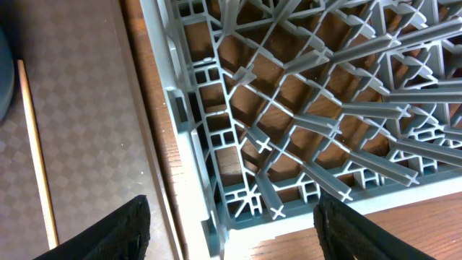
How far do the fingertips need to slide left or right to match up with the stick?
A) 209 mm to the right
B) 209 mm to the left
B)
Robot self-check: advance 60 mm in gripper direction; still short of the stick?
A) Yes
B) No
A)
